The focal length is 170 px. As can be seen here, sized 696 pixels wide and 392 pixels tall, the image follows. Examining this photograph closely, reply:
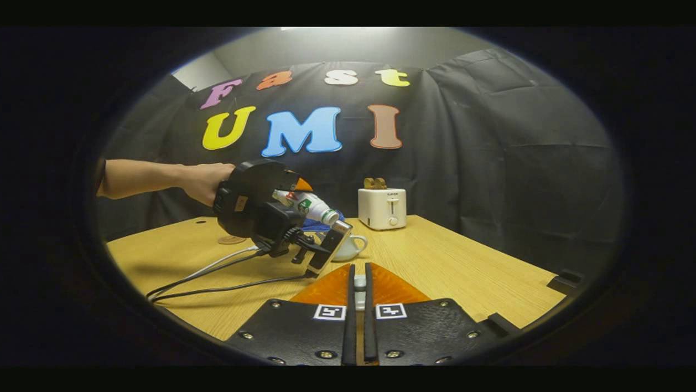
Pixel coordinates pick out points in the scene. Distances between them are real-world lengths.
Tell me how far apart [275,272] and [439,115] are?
1001 mm

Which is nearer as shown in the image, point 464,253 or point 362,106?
point 464,253

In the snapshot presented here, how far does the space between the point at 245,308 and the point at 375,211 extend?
0.485 metres

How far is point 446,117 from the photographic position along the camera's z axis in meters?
0.658

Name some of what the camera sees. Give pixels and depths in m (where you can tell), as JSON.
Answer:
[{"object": "trailing cables", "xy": [223, 288]}, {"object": "pale wooden tabletop", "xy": [447, 257], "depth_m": 0.292}, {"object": "coaster", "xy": [232, 240], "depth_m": 0.419}, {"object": "white toaster", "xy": [382, 208], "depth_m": 0.545}]

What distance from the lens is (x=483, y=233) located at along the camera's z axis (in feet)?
1.757

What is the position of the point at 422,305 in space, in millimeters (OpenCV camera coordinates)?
(38, 60, 58)

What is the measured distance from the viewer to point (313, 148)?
0.692 metres

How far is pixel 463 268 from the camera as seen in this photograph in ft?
0.754

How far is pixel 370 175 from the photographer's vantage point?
0.733m

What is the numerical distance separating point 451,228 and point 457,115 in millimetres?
672

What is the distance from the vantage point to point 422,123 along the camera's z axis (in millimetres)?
718

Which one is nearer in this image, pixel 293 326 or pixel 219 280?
pixel 293 326

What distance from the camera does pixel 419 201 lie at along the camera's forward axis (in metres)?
0.770

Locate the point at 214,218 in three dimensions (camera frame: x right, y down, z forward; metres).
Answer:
(-0.750, 0.123, 0.693)

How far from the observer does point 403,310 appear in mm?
57

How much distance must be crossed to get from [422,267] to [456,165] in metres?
0.639

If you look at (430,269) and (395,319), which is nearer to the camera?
(395,319)
